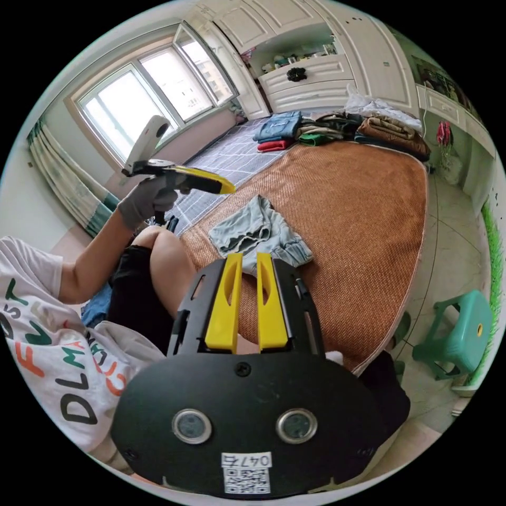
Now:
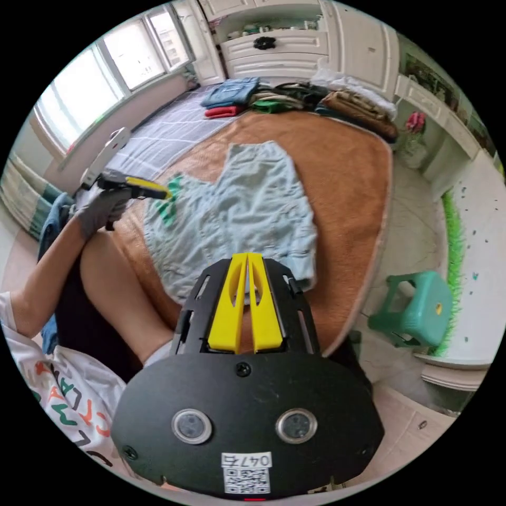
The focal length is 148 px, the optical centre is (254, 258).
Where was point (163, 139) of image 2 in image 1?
[222, 169]
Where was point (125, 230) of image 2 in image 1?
[192, 241]
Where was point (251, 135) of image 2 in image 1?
[301, 167]
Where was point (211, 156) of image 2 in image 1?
[268, 185]
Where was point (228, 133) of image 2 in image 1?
[281, 165]
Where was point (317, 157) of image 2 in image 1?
[361, 184]
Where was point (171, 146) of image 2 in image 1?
[231, 176]
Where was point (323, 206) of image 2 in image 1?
[369, 226]
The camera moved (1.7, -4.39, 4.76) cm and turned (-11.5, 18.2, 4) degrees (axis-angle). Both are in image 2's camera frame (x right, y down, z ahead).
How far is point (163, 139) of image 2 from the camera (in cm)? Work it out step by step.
Match in image 1: (222, 169)
Lens distortion: too large to triangulate
Estimated depth ≈ 57.0 cm
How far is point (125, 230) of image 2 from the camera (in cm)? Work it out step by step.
Match in image 1: (192, 241)
Lens distortion: too large to triangulate
Estimated depth ≈ 34.4 cm
